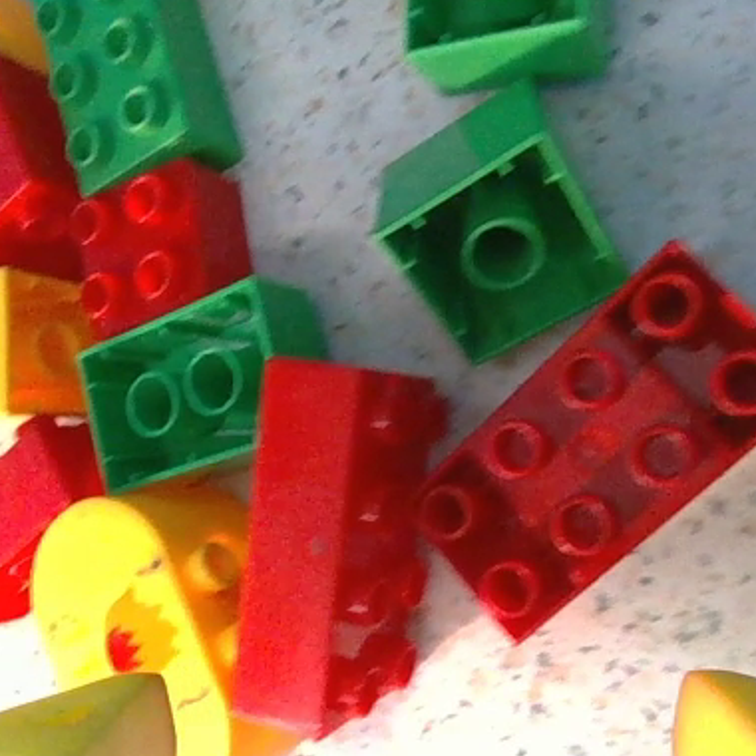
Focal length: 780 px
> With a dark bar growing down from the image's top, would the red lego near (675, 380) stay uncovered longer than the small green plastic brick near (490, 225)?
yes
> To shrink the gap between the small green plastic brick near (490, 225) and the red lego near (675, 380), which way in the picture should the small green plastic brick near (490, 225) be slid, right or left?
right
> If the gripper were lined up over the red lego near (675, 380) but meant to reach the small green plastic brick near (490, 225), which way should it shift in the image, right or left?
left
